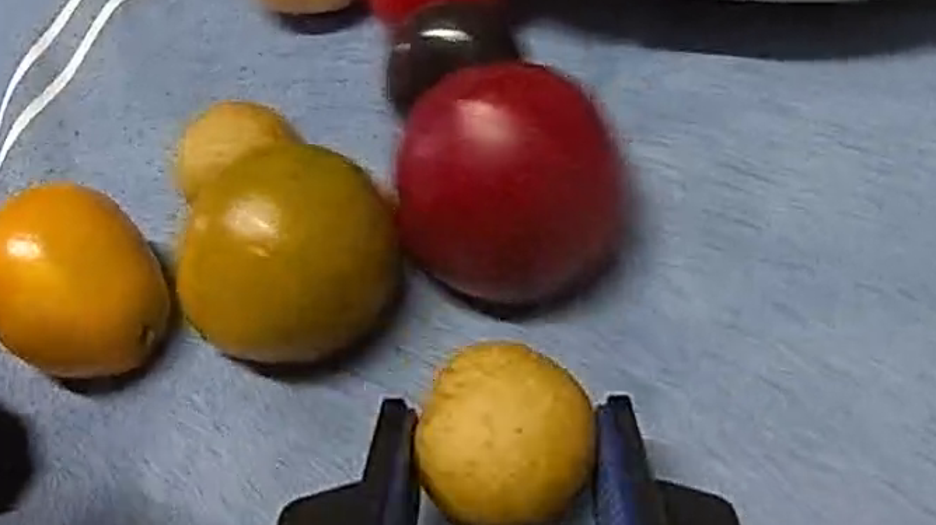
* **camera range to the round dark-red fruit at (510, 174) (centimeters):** 13.7
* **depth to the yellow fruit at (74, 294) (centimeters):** 14.5
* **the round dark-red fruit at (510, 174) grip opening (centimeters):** 3.9
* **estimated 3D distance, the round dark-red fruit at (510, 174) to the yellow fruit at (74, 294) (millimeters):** 84
